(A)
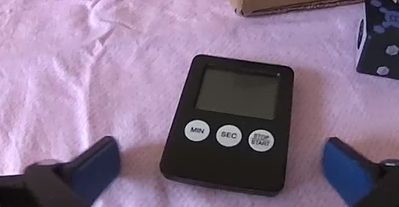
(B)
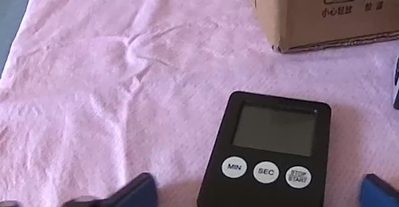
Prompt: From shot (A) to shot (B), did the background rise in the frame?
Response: no

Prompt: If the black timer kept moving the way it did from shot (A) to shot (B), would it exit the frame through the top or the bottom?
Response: the bottom

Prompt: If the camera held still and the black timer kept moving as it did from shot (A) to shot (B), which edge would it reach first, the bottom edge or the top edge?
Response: the bottom edge

